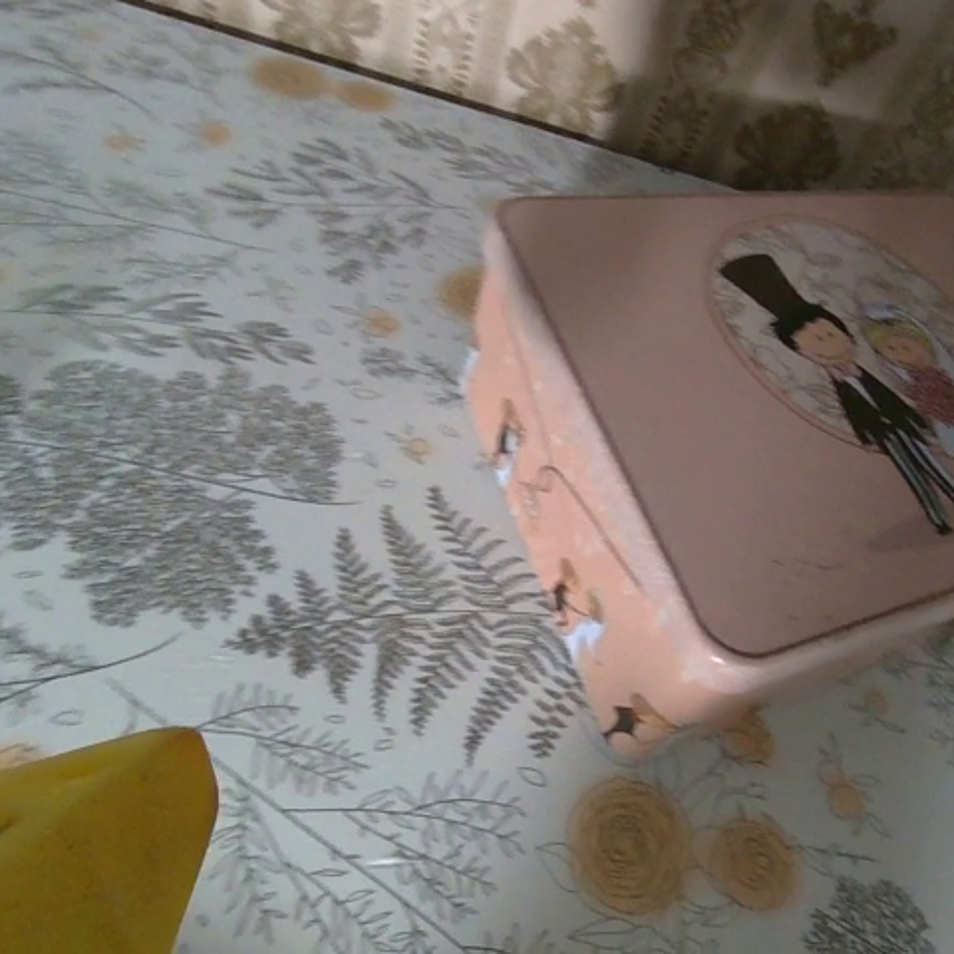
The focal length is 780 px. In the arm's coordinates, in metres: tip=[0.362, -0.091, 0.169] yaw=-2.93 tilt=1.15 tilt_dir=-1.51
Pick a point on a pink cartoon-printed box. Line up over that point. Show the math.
Pink cartoon-printed box: pixel (790, 428)
Where the gripper would land: (430, 941)
Offset right in the picture ≈ 0.083 m
Offset up in the picture ≈ 0.128 m
Picture right, in the arm's axes = (cos(yaw), sin(yaw)) = (cos(-2.93), sin(-2.93)) = (-0.978, -0.210)
Picture up, in the arm's axes = (-sin(yaw), cos(yaw)) = (0.210, -0.978)
Move = offset right × picture right + offset up × picture up = 0.083 × (-0.978, -0.210) + 0.128 × (0.210, -0.978) = (-0.054, -0.143) m
Goal = tip + move = (0.362, -0.091) + (-0.054, -0.143) = (0.308, -0.234) m
Length of the move = √((-0.054)² + (-0.143)²) = 0.153 m
Already lined up (within 0.02 m)? 0.153 ≥ 0.02, so no
